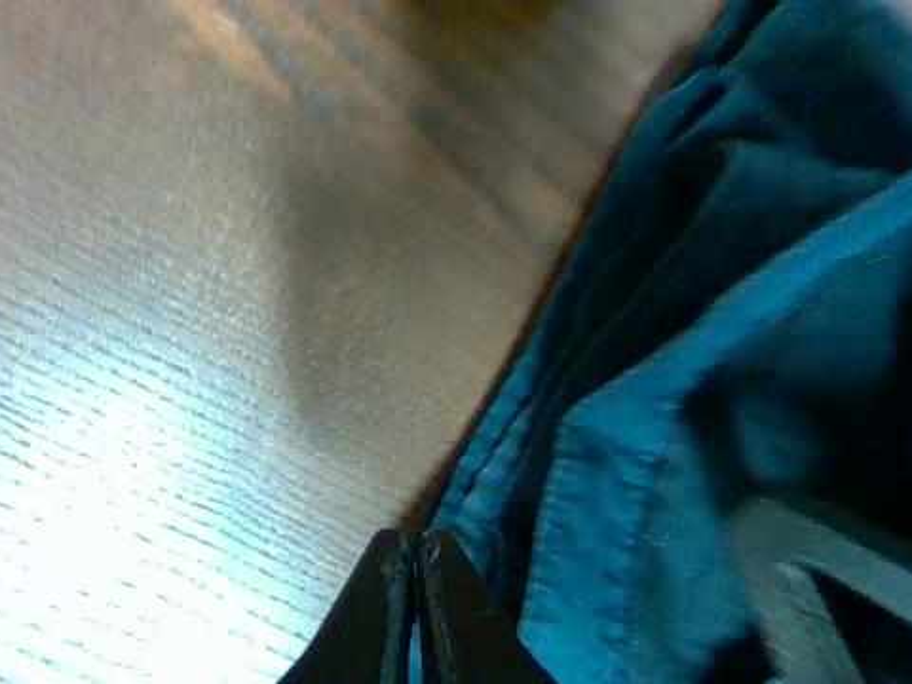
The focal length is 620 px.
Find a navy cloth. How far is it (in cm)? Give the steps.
Position in the image: (783, 341)
Edge pixels: (591, 227), (878, 481)
Apparent span = √((878 - 591)² + (481 - 227)²) = 383 px
True span ≈ 11.2 cm
Distance from the camera = focal length × true span / apparent span = 620 × 11.2 / 383 = 18.1 cm
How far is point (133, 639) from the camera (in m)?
0.18
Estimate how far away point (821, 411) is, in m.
0.18
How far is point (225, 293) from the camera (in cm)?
17.2
